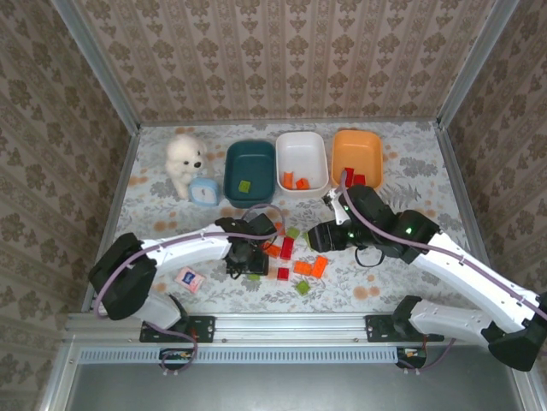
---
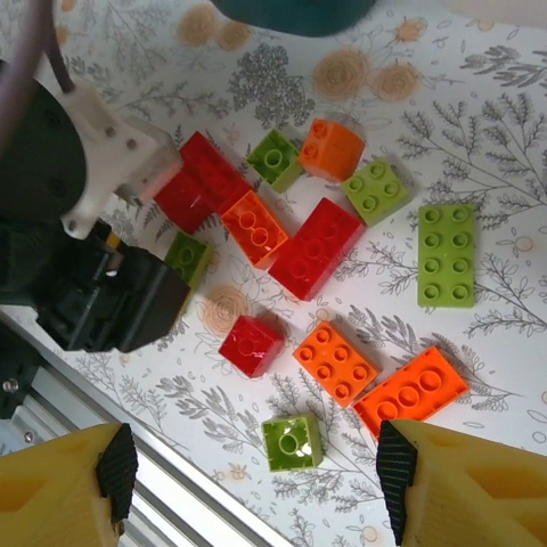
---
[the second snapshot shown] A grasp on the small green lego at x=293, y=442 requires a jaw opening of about 3.6 centimeters.
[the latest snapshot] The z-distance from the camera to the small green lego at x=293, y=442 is 28.5 centimeters.
